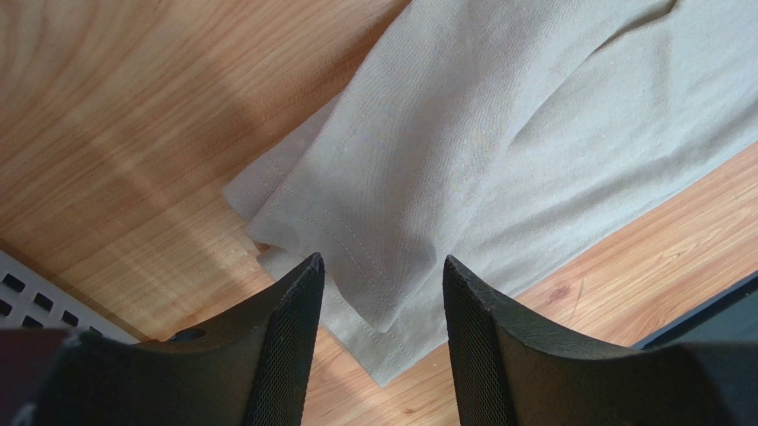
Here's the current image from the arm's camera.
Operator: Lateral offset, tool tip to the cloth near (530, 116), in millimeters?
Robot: 62 mm to the right.
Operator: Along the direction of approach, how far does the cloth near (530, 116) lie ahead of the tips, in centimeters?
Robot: ~5.6 cm.
